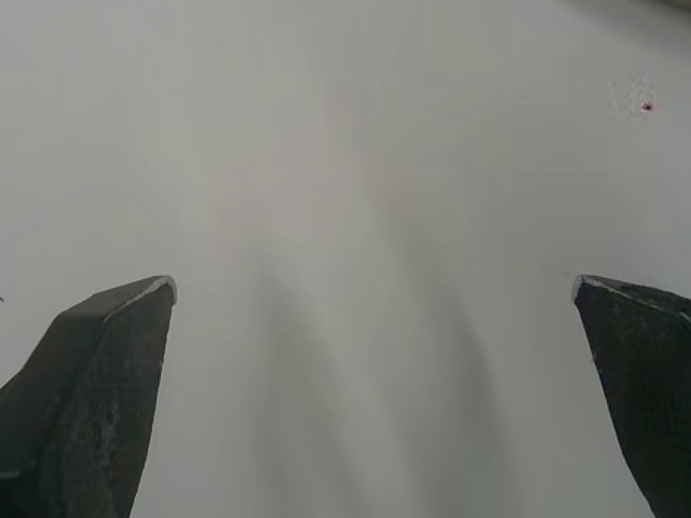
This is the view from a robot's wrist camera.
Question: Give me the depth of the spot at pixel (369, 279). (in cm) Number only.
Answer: 14.8

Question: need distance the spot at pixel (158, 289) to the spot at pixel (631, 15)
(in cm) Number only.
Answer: 14.4

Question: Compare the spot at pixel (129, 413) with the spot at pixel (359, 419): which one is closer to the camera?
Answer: spot at pixel (129, 413)

